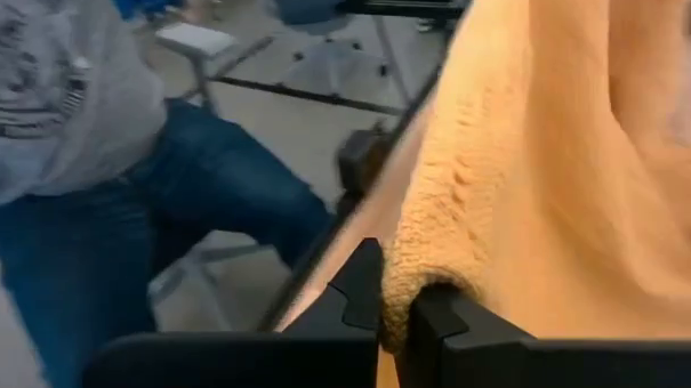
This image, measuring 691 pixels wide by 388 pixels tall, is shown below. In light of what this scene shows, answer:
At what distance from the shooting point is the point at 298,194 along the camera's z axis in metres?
0.802

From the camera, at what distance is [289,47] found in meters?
2.613

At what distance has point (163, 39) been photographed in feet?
3.115

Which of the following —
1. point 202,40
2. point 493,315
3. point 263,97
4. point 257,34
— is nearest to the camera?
point 493,315

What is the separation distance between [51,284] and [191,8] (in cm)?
330.2

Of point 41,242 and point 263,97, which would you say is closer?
point 41,242

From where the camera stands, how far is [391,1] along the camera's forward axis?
690mm

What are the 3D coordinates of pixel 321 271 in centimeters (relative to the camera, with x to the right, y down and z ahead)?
(-2.0, 6.6, 31.8)

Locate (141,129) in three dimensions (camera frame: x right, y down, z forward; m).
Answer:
(-0.413, -0.130, 0.745)

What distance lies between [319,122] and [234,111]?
0.552m

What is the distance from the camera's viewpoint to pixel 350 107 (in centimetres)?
194.5

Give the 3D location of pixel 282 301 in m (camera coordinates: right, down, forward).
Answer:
(-0.050, 0.087, 0.299)

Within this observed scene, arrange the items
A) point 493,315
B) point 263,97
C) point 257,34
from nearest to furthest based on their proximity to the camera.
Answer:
point 493,315
point 263,97
point 257,34

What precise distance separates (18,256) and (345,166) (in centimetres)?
61.8

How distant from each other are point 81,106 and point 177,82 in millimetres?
2051

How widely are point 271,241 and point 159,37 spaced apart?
61.8cm

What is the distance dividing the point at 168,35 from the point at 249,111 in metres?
1.142

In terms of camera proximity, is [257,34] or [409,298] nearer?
[409,298]

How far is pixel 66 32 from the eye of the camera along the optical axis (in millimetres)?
610

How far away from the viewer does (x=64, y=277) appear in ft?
1.973

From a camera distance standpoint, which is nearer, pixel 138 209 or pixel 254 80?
pixel 138 209

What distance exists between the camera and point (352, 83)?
2.111 meters

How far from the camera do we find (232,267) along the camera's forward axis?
4.403 ft
